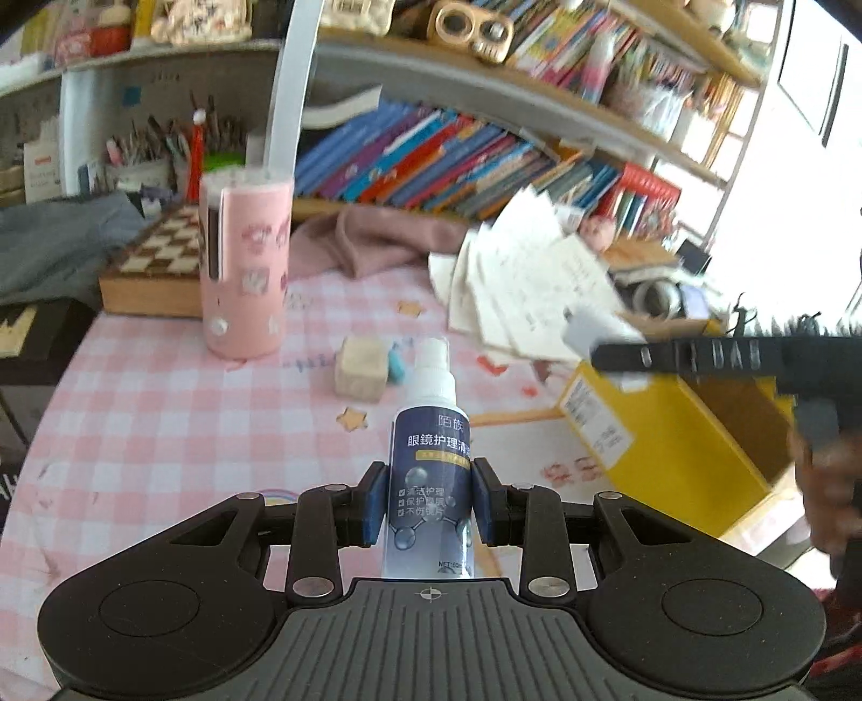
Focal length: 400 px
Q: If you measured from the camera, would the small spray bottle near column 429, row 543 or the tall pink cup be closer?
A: The small spray bottle, I think.
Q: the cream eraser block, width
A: About 46 mm, judging by the image.
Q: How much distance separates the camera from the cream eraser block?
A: Approximately 349 mm.
